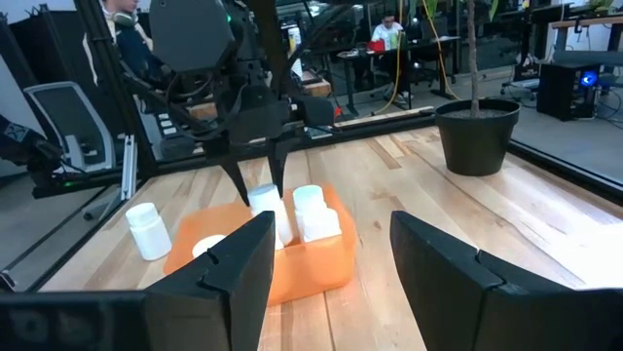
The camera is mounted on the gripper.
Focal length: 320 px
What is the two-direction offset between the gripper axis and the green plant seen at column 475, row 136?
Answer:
23.6 cm to the right; 5.4 cm down
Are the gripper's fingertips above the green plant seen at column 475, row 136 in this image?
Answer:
no
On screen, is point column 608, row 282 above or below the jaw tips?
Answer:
below
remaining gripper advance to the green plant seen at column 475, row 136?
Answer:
36.1 cm
